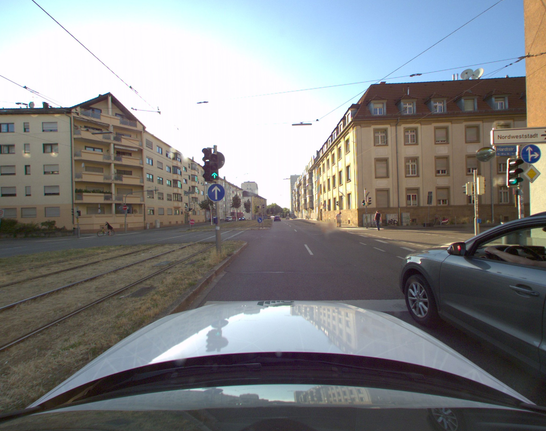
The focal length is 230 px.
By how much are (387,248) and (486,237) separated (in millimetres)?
7818

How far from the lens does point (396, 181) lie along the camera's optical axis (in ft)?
81.4

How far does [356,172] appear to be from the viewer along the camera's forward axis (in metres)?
25.1

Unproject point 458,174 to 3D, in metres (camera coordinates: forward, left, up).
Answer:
(24.63, -20.20, 4.45)

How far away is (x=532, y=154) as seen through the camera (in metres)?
8.37

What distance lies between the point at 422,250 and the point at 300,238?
36.1 ft

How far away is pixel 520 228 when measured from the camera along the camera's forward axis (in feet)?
6.82

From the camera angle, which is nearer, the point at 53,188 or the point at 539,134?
the point at 539,134

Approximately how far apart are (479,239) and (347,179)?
89.8ft

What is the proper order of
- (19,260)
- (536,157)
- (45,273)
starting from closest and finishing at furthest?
(45,273)
(536,157)
(19,260)

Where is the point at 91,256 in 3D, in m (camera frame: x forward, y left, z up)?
(9.04, 7.27, -1.64)

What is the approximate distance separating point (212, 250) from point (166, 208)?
1489 inches

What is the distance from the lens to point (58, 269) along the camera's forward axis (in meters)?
6.81

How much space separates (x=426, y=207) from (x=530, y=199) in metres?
17.7

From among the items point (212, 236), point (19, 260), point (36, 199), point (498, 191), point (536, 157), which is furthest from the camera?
point (36, 199)

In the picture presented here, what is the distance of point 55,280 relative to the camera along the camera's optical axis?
5.56 meters

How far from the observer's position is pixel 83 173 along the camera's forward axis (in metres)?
28.9

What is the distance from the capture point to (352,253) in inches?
347

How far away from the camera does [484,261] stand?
2.24m

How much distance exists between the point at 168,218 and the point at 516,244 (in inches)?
1845

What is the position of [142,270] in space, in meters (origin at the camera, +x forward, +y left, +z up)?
(6.43, 3.72, -1.55)

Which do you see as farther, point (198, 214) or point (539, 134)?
point (198, 214)

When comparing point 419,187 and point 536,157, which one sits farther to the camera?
point 419,187
